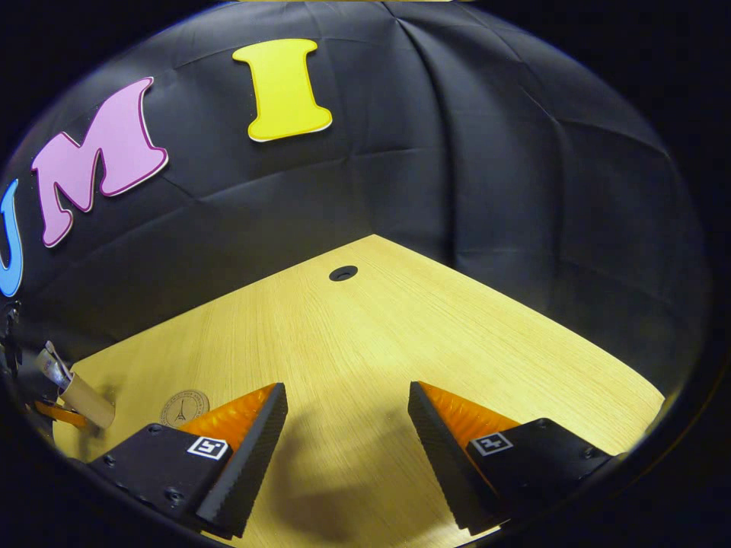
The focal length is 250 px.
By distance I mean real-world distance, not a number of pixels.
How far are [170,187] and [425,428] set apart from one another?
51.2 cm

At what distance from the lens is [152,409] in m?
0.185

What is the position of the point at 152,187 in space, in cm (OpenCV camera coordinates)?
(-37.4, -18.5, 28.6)

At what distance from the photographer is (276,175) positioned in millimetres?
413

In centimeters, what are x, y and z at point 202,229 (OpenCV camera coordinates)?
(-30.8, -10.1, 38.7)

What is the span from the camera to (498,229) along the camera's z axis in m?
0.520

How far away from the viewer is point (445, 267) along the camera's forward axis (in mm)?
390

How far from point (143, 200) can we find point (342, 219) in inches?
16.87

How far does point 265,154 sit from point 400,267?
1.134ft

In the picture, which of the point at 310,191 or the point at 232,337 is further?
the point at 310,191

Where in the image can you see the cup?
(86, 399)

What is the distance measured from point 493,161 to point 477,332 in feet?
1.460

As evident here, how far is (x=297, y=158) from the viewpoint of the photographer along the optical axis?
416 mm

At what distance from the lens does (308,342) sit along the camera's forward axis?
28.8 cm

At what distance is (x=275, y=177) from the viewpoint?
1.359 feet

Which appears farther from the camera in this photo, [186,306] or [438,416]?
[186,306]

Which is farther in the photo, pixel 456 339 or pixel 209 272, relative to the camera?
pixel 209 272

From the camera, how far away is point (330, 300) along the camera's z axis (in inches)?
14.67
